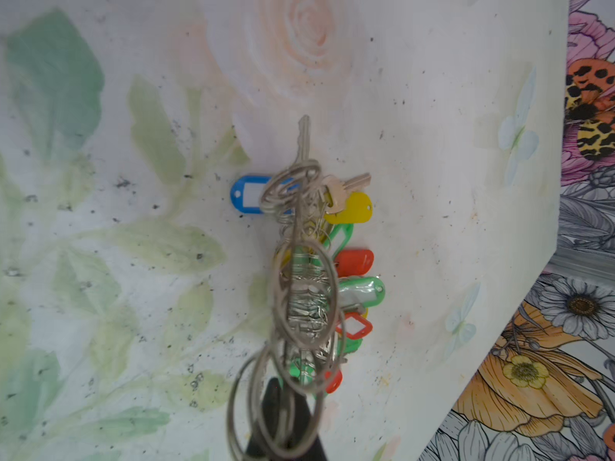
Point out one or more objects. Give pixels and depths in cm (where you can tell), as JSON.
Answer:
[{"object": "blue-tagged keys", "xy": [251, 195], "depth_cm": 15.3}, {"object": "keyring", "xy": [303, 304]}]

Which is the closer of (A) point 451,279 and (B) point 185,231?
(B) point 185,231

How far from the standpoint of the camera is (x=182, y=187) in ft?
0.44

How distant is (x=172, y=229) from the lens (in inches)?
5.34

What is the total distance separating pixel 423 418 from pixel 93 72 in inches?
20.83

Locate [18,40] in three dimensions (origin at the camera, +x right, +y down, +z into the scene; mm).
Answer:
(-108, -67, 90)

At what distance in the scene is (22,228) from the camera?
100mm

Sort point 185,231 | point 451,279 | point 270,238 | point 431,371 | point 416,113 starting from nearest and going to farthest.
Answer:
point 185,231 → point 270,238 → point 416,113 → point 451,279 → point 431,371

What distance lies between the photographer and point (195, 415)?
0.17 metres

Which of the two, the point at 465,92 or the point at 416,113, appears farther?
the point at 465,92

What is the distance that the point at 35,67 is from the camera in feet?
0.31

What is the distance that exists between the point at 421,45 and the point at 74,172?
0.24 metres

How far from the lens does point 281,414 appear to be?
6.8 centimetres

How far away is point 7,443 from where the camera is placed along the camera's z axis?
0.363ft

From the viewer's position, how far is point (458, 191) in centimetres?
29.8

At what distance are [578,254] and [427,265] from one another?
1.681ft

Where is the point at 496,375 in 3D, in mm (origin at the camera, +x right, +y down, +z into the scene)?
(371, 270, 540)

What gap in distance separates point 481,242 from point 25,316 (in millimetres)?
439
